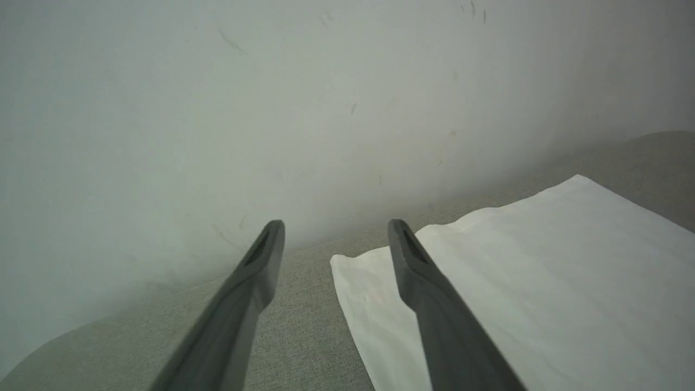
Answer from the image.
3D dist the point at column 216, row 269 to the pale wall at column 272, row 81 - 33.9 cm.
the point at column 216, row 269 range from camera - 46.6 cm.
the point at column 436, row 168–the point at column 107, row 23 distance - 44.3 cm.
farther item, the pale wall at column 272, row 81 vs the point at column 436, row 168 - The point at column 436, row 168.
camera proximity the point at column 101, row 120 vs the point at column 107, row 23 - The point at column 107, row 23.
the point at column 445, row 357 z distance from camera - 6.2 cm.
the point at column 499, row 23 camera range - 32.0 cm.
